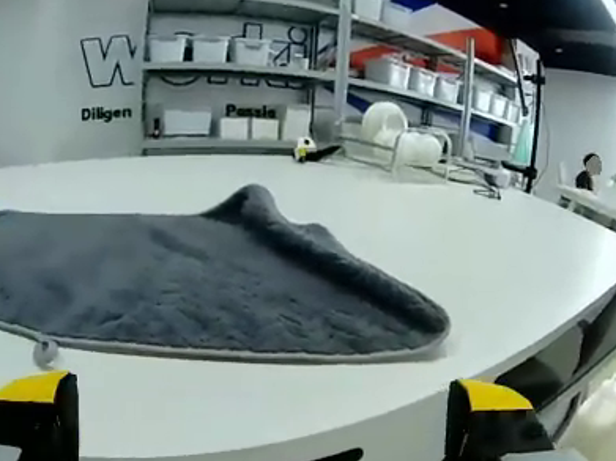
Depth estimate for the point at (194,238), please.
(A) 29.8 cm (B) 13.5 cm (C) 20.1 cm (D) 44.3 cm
(D) 44.3 cm
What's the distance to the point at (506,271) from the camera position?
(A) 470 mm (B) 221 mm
(A) 470 mm
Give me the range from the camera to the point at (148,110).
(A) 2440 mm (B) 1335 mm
(A) 2440 mm
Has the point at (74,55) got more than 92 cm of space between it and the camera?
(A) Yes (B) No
(A) Yes
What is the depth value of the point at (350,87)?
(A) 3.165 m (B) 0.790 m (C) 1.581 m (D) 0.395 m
(A) 3.165 m
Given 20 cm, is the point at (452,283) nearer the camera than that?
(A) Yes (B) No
(B) No
